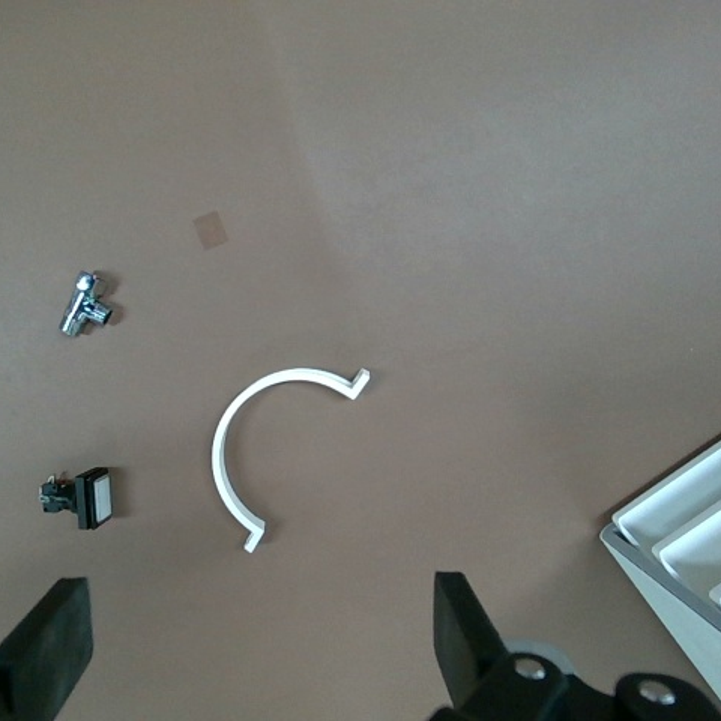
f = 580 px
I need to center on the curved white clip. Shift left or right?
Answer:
right
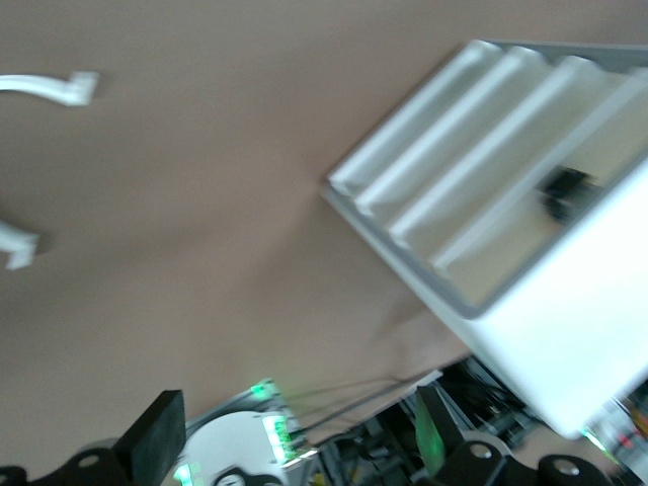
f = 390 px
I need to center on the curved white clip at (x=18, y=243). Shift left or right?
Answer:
left
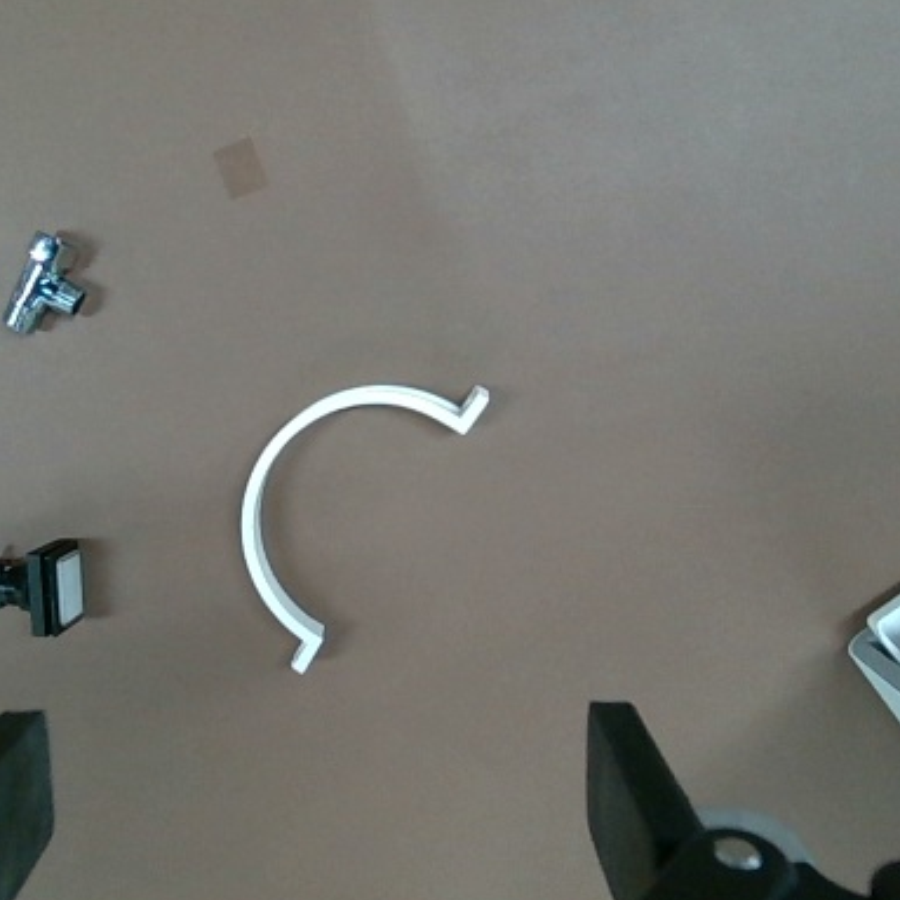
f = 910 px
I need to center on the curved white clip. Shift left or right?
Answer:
right
